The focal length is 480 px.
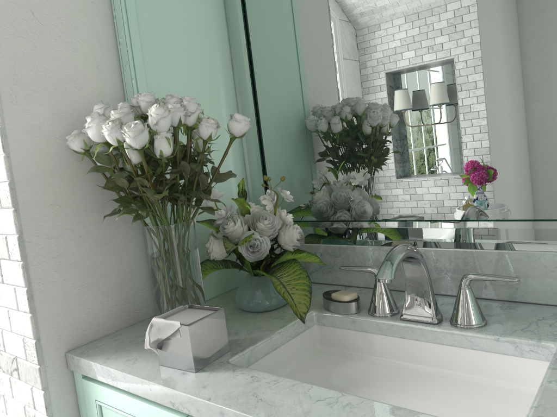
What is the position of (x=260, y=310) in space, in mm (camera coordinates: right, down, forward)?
(-51, 351, 1379)

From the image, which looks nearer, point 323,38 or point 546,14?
point 546,14

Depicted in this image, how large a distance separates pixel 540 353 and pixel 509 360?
7 centimetres

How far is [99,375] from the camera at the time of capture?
116 centimetres

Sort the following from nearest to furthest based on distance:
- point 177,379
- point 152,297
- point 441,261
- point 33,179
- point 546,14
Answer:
1. point 177,379
2. point 546,14
3. point 33,179
4. point 441,261
5. point 152,297

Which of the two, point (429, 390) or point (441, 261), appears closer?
point (429, 390)

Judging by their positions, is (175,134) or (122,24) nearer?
(175,134)

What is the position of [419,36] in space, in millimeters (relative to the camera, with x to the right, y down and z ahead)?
(380, -409, 1298)

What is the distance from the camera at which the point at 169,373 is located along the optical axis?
1059mm

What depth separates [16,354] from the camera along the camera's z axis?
1285 millimetres

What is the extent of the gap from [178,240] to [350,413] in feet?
1.96

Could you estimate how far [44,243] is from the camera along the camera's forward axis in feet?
4.04

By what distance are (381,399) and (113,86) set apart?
3.60 ft

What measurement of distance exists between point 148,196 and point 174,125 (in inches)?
7.3

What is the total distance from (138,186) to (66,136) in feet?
1.10

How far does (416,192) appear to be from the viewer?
1.36 metres

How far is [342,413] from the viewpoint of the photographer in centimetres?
82

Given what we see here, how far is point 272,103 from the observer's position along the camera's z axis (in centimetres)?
164

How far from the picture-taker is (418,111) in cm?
133

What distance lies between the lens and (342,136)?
1.49 meters

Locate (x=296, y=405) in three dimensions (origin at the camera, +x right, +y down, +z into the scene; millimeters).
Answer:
(33, 389, 862)

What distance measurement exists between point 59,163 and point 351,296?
0.85 m

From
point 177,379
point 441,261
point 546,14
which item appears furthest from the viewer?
point 441,261
